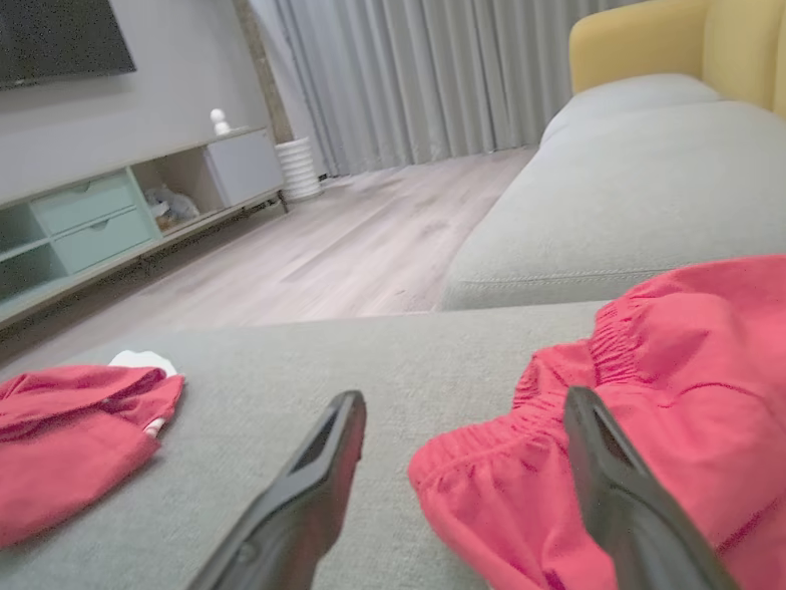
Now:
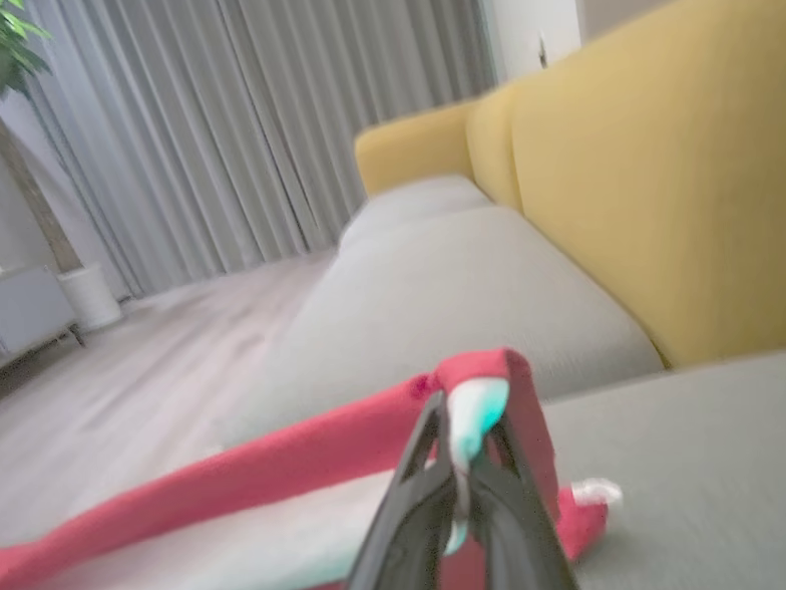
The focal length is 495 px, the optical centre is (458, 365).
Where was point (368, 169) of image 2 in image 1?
[580, 61]
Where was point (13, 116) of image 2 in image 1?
out of view
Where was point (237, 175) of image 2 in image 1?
[441, 61]
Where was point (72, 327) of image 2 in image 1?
[279, 193]
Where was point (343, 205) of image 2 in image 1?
[540, 104]
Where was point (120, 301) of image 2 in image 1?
[320, 177]
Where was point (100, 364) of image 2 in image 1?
[302, 228]
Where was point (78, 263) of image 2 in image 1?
[290, 134]
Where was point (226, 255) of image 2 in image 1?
[416, 146]
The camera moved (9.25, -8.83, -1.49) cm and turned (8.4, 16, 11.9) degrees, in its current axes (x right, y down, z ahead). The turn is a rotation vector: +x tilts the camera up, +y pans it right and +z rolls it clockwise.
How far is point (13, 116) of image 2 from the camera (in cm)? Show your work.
In image 1: out of view, so can't triangulate
Depth ≈ 289.2 cm
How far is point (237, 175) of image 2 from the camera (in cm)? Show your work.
In image 1: (441, 61)
Lens distortion: small
Without the rotation = (441, 61) rotated by (-8.4, -16, -11.9) degrees = (249, 161)
Disparity in y = 161 - 175 = -14 px
Pixels from centre = 161 - 365 = -204 px
Depth = (focal length · move down - pixels from centre · move ahead) / disparity = (495 · (-8.83) - (-204) · (-1.49)) / (-14) = (-4370.85 - 303.96) / (-14) = -4674.81 / (-14) = 333.9 cm
